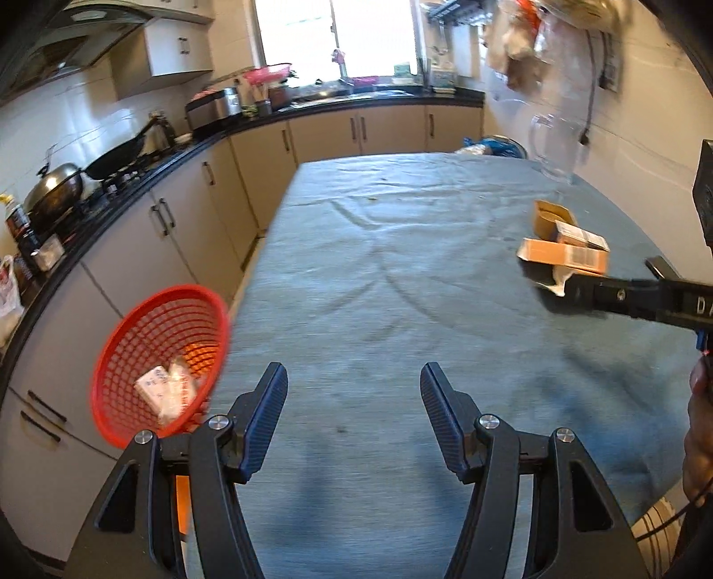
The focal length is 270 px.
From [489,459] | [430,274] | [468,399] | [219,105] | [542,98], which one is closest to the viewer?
[489,459]

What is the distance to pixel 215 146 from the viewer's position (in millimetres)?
1120

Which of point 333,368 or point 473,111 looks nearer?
point 333,368

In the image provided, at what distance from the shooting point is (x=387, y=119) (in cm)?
122.0

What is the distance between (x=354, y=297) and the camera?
25.5 cm

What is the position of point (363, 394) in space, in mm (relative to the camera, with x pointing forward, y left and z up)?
(185, -6, -69)

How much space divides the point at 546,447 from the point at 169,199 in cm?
115.4

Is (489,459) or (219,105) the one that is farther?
(219,105)

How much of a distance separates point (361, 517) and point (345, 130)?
153.1cm

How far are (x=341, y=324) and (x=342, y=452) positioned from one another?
0.109 metres

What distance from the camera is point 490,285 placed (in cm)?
24.9

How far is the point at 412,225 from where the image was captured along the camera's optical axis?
338 millimetres

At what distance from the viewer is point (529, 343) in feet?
0.646

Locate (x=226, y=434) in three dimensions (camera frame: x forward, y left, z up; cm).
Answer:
(7.2, 4.0, -4.3)

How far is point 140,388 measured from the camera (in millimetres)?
258

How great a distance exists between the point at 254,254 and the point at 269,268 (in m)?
1.436

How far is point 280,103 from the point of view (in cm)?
136.0
